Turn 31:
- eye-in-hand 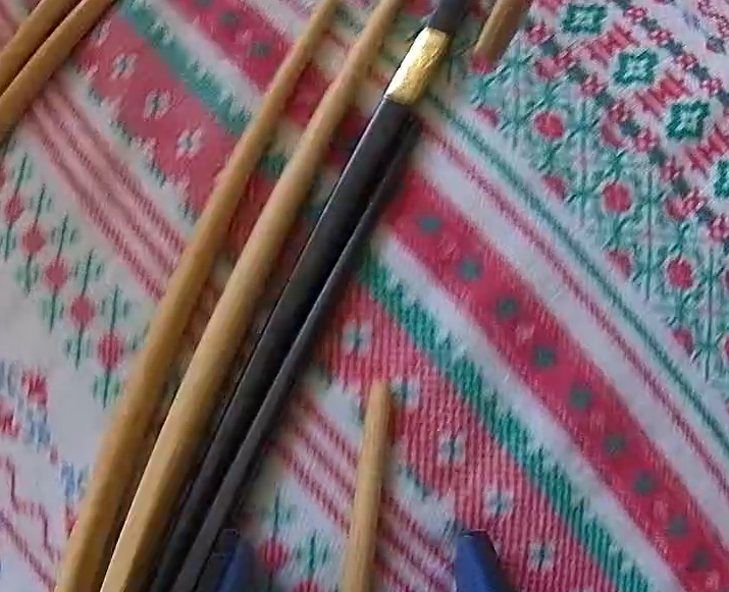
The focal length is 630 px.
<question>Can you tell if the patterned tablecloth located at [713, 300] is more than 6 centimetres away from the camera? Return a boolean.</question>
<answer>True</answer>
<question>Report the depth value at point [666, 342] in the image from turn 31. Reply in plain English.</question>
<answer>12.6 centimetres.</answer>
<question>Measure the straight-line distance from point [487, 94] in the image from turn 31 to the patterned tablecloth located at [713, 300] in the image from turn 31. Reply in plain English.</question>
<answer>Somewhere around 6.9 centimetres.</answer>
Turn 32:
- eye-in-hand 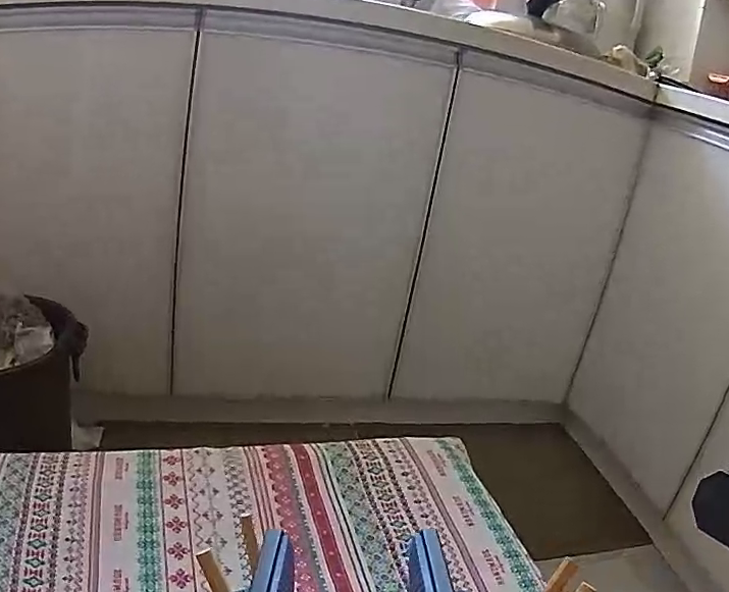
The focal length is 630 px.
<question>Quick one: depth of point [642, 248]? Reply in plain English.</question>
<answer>109.8 centimetres or so.</answer>
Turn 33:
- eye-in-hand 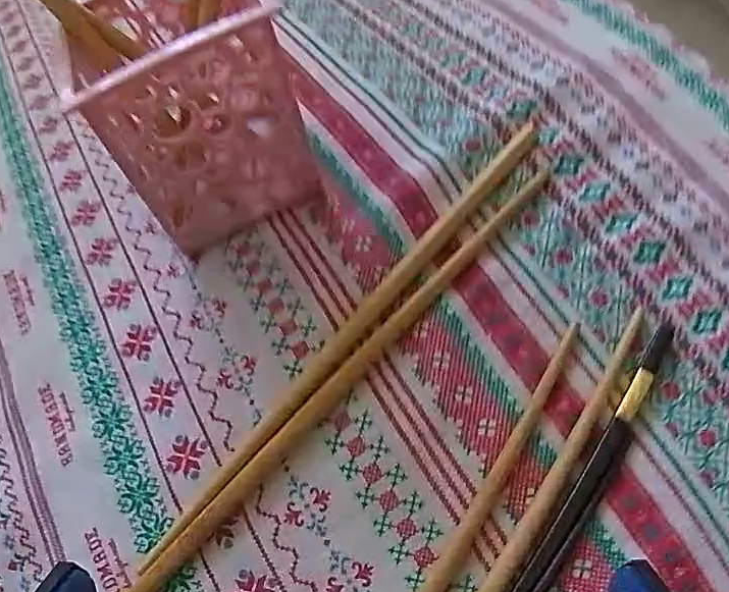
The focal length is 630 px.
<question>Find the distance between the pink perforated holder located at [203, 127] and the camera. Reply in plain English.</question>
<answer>That's 21.6 centimetres.</answer>
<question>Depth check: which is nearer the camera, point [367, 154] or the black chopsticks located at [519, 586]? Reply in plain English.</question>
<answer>It looks like the black chopsticks located at [519, 586] is nearer.</answer>
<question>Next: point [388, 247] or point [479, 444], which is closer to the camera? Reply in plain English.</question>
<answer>Looks like point [479, 444].</answer>
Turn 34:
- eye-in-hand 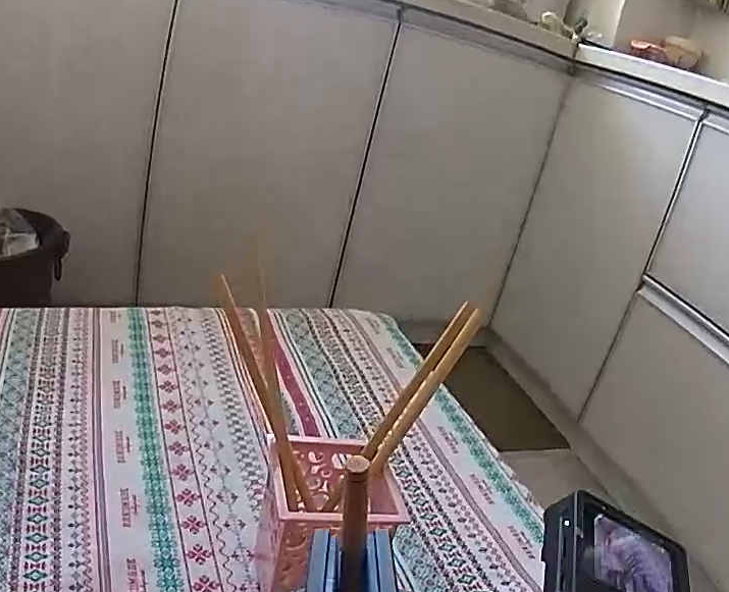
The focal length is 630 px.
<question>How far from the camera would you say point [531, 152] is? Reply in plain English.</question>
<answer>The depth is 131.5 centimetres.</answer>
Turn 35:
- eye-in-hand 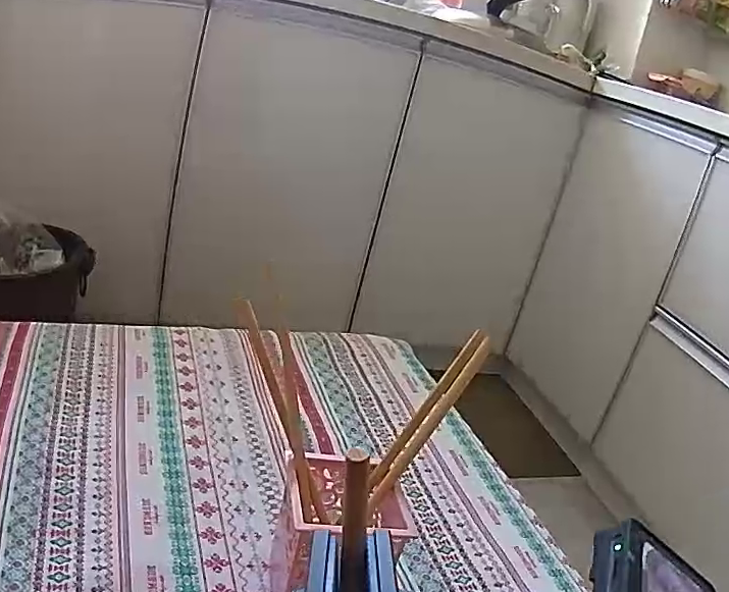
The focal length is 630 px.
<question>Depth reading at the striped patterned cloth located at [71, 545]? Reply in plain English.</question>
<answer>About 39.7 centimetres from the camera.</answer>
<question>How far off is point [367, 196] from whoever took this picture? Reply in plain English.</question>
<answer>It's 124.0 centimetres away.</answer>
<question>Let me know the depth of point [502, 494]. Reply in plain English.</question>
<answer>It's about 59.2 centimetres away.</answer>
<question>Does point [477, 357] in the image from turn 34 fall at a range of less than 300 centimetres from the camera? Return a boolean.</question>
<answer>True</answer>
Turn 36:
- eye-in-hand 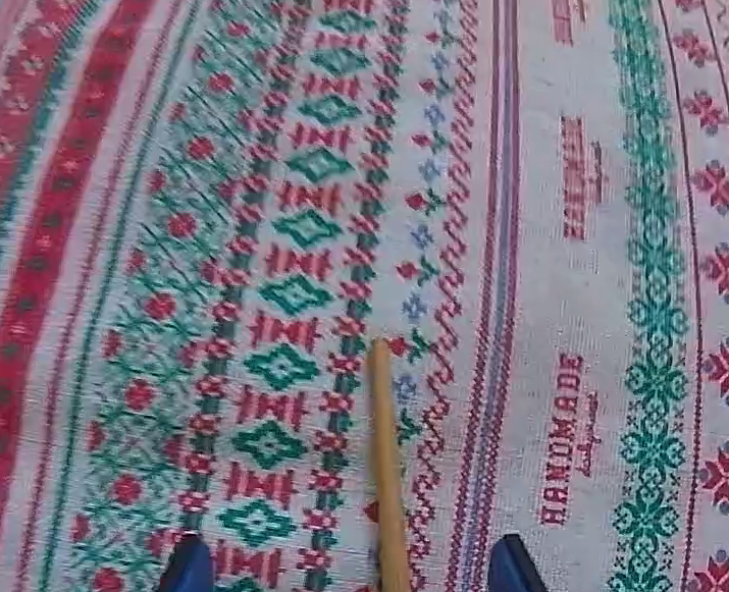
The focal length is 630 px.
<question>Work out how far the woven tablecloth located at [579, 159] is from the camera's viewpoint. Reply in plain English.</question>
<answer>It's about 17.1 centimetres away.</answer>
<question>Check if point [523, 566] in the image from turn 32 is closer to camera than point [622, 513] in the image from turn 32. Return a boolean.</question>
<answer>True</answer>
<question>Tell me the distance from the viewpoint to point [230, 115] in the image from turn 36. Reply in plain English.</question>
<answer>Close to 16.9 centimetres.</answer>
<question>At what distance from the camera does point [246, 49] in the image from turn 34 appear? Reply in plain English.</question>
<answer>Depth: 104.0 centimetres.</answer>
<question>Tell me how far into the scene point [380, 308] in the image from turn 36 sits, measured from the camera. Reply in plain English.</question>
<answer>15.2 centimetres.</answer>
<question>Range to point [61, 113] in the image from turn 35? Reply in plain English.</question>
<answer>Looks like 99.5 centimetres.</answer>
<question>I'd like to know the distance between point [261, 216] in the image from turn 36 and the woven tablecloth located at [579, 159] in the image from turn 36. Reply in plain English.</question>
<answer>Estimated: 9.0 centimetres.</answer>
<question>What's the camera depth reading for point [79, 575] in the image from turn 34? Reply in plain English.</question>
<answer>I'd say 35.5 centimetres.</answer>
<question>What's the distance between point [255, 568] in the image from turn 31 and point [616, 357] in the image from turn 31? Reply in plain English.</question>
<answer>That's roughly 8.7 centimetres.</answer>
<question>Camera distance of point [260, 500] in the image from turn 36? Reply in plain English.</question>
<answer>Roughly 13.5 centimetres.</answer>
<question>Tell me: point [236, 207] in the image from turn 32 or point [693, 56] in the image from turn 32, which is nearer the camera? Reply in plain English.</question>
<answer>Going with point [236, 207] in the image from turn 32.</answer>
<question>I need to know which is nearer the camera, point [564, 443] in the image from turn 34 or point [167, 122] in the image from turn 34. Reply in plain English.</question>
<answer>Should be point [167, 122] in the image from turn 34.</answer>
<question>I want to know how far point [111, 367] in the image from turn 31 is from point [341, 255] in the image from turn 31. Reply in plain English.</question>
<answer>About 5.4 centimetres apart.</answer>
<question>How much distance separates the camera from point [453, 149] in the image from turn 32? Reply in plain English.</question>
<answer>Point [453, 149] in the image from turn 32 sits about 101.7 centimetres away.</answer>
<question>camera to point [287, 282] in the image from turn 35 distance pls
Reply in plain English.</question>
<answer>It's about 127.0 centimetres away.</answer>
